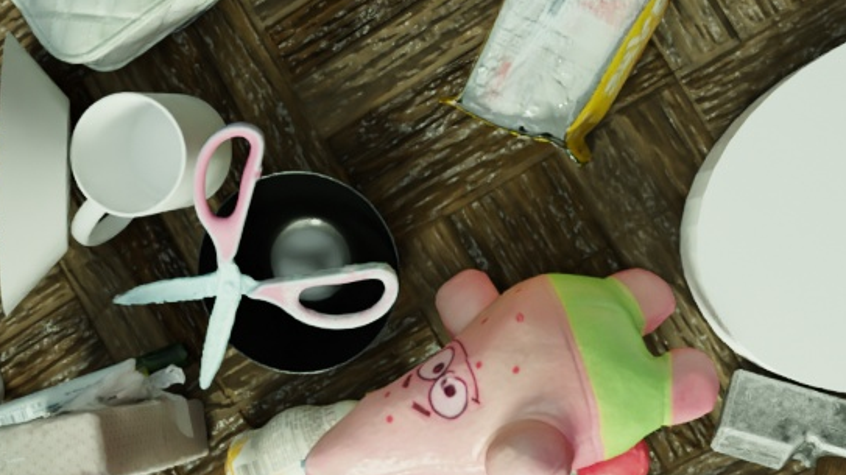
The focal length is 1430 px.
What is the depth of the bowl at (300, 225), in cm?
88.5
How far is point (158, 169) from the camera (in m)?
0.86
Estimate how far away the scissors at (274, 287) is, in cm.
84.6
